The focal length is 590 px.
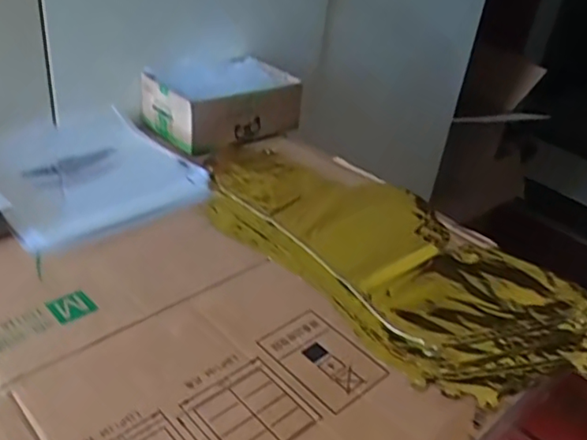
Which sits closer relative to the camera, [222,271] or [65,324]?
[65,324]

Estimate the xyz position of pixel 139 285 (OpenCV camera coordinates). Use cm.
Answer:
(-13.9, 5.9, 53.0)

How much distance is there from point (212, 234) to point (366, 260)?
0.707 ft

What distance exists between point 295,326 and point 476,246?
258 millimetres

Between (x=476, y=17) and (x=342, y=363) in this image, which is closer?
(x=342, y=363)

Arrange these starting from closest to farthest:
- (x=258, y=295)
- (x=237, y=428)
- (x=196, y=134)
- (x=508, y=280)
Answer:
(x=237, y=428), (x=258, y=295), (x=508, y=280), (x=196, y=134)

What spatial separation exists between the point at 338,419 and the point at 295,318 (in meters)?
0.11

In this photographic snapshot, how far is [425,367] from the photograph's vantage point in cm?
49.3

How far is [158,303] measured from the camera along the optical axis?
51.8 centimetres

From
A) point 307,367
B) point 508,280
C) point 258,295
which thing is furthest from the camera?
point 508,280

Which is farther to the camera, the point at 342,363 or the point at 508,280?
the point at 508,280

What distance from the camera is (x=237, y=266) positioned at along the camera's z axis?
22.17 inches

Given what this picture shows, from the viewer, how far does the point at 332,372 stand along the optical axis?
47.7cm

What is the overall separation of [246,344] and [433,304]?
0.616 ft

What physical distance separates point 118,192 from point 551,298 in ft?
1.56

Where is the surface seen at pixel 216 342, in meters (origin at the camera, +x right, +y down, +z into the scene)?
(-0.062, 0.099, 0.479)

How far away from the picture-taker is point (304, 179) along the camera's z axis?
0.77 metres

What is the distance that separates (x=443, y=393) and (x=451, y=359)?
0.05 m

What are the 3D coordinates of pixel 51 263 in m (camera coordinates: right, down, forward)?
(-0.223, 0.040, 0.539)

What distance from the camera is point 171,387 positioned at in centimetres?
44.2

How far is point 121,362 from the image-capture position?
45.5cm

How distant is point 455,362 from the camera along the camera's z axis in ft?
1.66

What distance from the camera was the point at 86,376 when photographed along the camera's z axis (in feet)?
1.44
